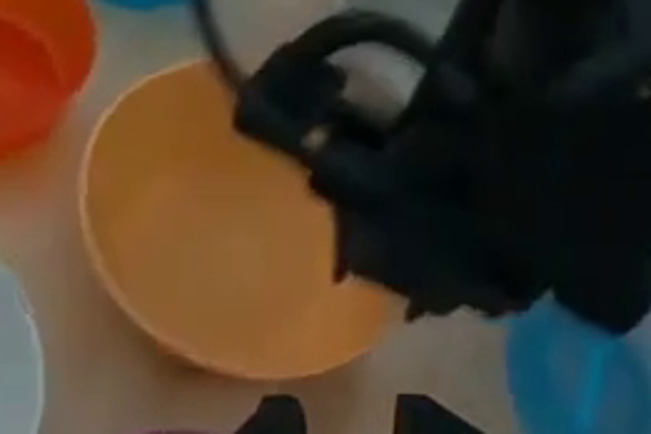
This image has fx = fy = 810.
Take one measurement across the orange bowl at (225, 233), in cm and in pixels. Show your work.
Physical size ≈ 16.5 cm
Opposite edges: (106, 116), (327, 369)
Size in pixels = sqrt((327 - 106)^2 + (369 - 116)^2) = 336 px
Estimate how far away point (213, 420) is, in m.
0.412
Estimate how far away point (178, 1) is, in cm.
50.5
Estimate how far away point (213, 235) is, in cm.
44.4
